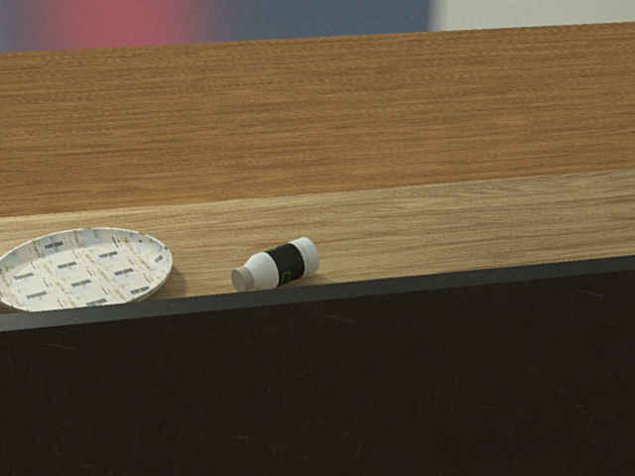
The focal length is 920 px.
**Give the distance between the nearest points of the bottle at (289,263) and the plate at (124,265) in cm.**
7.7

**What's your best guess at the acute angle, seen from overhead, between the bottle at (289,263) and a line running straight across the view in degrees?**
39

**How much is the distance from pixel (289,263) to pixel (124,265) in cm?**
21.9

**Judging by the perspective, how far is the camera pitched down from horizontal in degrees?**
27

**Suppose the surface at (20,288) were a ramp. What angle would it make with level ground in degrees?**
0

